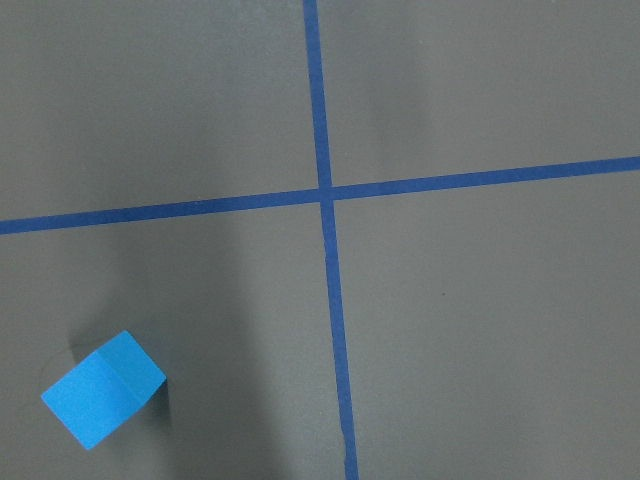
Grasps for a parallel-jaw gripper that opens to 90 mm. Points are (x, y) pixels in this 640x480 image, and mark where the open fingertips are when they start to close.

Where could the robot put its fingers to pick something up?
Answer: [[76, 345], [143, 421]]

